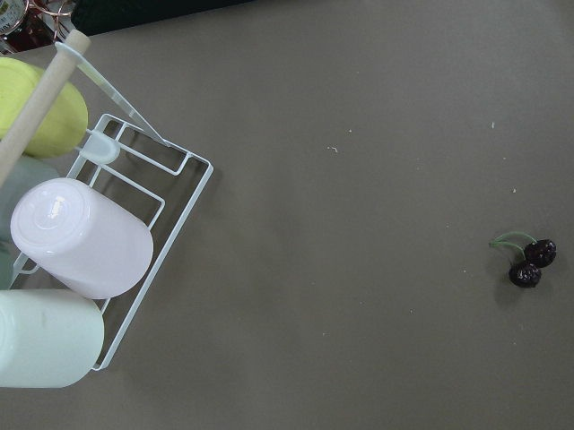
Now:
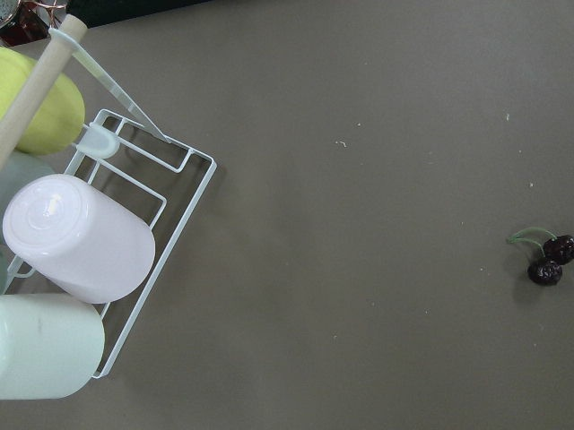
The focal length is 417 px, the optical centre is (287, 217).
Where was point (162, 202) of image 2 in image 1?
[161, 203]
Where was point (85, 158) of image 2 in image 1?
[87, 162]
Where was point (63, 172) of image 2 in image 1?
[66, 175]
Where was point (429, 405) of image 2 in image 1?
[412, 400]
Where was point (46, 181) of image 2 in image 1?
[51, 184]
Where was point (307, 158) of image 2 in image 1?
[299, 162]
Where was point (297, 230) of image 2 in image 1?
[289, 232]
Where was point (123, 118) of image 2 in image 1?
[124, 123]
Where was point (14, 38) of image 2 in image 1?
[21, 43]
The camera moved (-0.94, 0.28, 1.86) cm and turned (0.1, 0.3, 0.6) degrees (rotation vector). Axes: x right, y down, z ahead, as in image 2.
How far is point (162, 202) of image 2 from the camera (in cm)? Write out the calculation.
Match in image 1: (161, 203)
Lens distortion: small
Without the rotation = (161, 203) rotated by (-0.1, -0.3, -0.6) degrees = (158, 205)
Shift in x = 158 - 162 = -4 px, too small to triangulate
Depth ≈ 41.1 cm
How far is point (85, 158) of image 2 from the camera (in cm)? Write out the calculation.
Match in image 1: (87, 162)
Lens distortion: small
Without the rotation = (87, 162) rotated by (-0.1, -0.3, -0.6) degrees = (84, 165)
Shift in y = 165 - 158 = 7 px, too small to triangulate
Depth ≈ 42.4 cm
